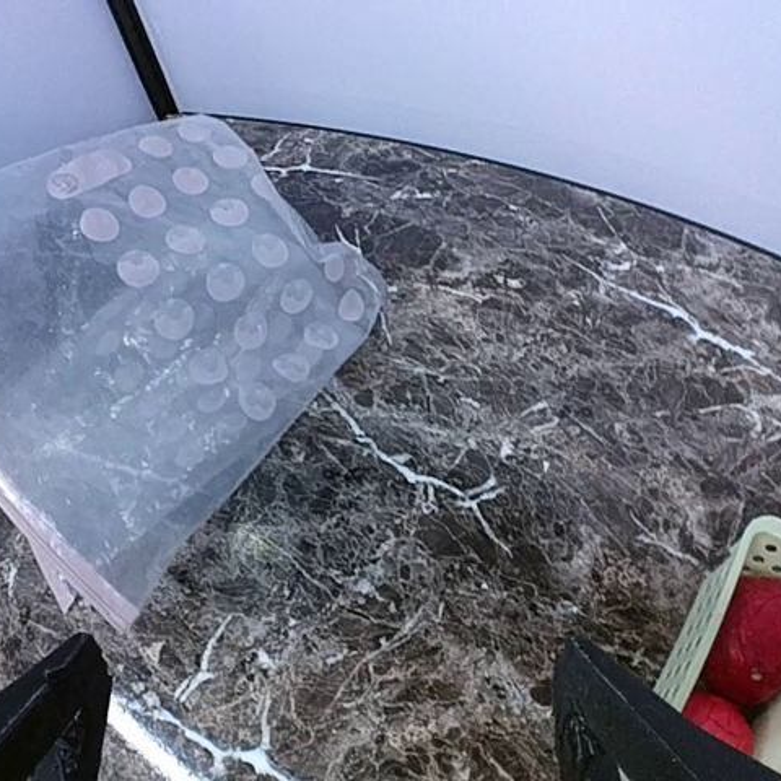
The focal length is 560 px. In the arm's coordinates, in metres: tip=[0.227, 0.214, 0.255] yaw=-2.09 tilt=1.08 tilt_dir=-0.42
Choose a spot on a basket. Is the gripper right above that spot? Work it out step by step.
Basket: at (772, 549)
Where the gripper would land: (407, 719)
Offset right in the image ≈ 0.215 m
Offset up in the image ≈ 0.053 m
Image right, in the arm's axes = (cos(yaw), sin(yaw)) = (cos(-2.09), sin(-2.09)) = (-0.496, -0.868)
Image up, in the arm's axes = (-sin(yaw), cos(yaw)) = (0.868, -0.496)
Move = offset right × image right + offset up × image up = 0.215 × (-0.496, -0.868) + 0.053 × (0.868, -0.496) = (-0.061, -0.213) m
Target = tip + move = (0.227, 0.214) + (-0.061, -0.213) = (0.166, 0.001) m
Distance to move = √((-0.061)² + (-0.213)²) = 0.222 m
Lined up (within 0.02 m)? 0.222 ≥ 0.02, so no
